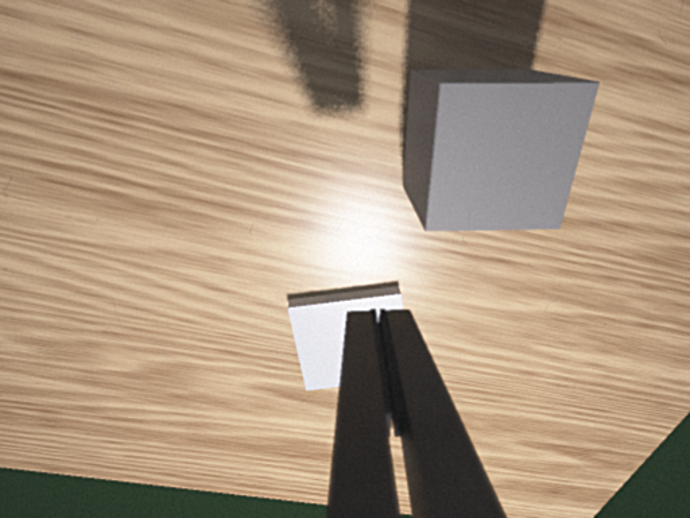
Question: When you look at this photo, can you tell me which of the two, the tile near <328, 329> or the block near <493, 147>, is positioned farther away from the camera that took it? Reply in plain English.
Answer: It's the tile.

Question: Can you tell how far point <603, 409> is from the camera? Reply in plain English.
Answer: About 261 mm from the camera.

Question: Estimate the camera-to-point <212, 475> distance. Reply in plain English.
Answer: 276 mm.

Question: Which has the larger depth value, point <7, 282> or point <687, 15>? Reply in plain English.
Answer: Point <7, 282> sits farther back.

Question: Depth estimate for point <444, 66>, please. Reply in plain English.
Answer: Its depth is about 163 mm.

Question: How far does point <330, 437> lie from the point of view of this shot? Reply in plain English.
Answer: The camera is 263 mm from point <330, 437>.

